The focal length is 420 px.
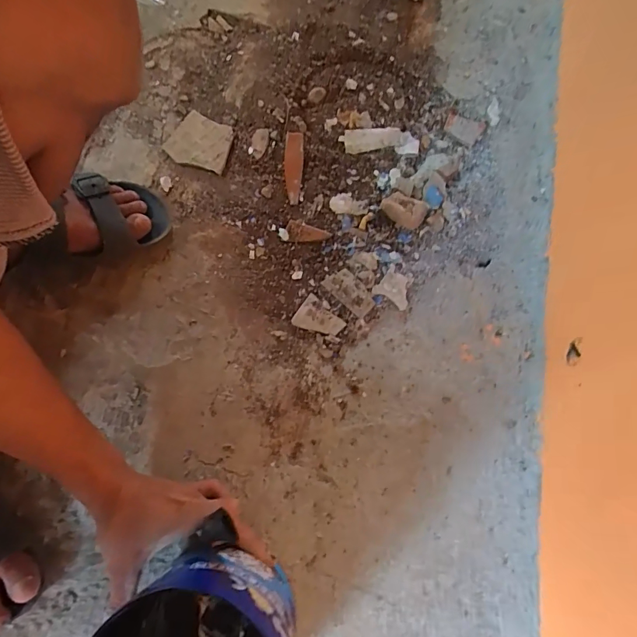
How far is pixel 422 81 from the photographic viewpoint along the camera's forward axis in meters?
0.595

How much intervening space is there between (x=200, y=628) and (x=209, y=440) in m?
0.179

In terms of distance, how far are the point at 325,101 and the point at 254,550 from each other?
0.558 m

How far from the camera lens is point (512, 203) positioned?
22.05 inches

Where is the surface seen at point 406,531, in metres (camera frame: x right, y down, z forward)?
(0.095, 0.231, 0.453)

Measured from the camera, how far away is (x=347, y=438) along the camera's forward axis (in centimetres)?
47.6

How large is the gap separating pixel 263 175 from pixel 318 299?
0.185 meters

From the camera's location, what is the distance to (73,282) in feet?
1.643

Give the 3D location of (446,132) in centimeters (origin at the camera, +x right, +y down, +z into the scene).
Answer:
(17.8, -26.0, 58.3)

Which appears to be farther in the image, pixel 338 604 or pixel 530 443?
pixel 530 443

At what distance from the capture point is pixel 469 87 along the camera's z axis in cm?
60.0

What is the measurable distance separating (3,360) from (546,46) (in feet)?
2.554

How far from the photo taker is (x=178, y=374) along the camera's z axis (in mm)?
489

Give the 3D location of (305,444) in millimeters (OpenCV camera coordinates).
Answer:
(-15, 143, 474)

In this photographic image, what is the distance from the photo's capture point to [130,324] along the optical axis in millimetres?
504

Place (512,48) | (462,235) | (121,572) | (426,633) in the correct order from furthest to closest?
(512,48)
(462,235)
(426,633)
(121,572)

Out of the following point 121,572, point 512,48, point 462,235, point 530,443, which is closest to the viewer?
point 121,572

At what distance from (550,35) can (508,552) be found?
0.712 metres

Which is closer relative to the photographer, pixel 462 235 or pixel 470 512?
pixel 470 512

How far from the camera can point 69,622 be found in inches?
16.63

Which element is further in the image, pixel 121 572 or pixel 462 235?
pixel 462 235

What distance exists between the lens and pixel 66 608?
0.426 meters
